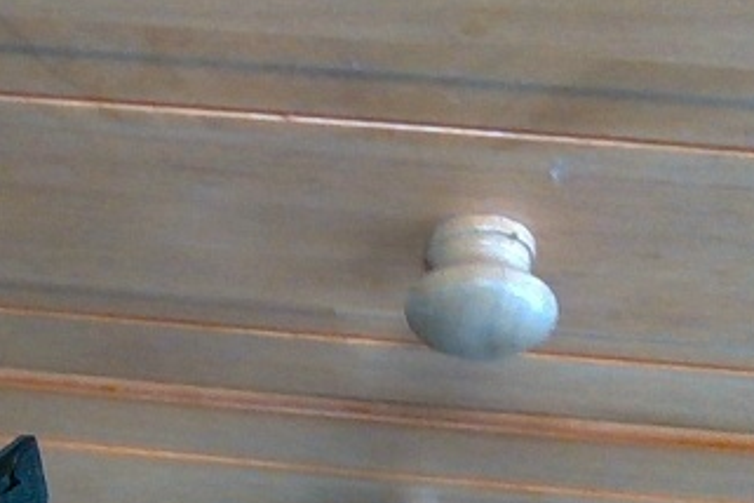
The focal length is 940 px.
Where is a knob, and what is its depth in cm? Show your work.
Pixel: (482, 309)
Edge pixels: (482, 215), (482, 358)
Size in pixels = 358 - 215 = 143 px
Physical size ≈ 2.4 cm
Depth = focal length · physical size / size in pixels = 940 · 2.4 / 143 = 15.8 cm
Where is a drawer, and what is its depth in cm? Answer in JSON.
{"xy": [163, 464], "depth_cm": 28.0}
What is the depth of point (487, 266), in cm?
15.4
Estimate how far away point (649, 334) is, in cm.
18.7
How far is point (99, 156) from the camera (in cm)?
15.4
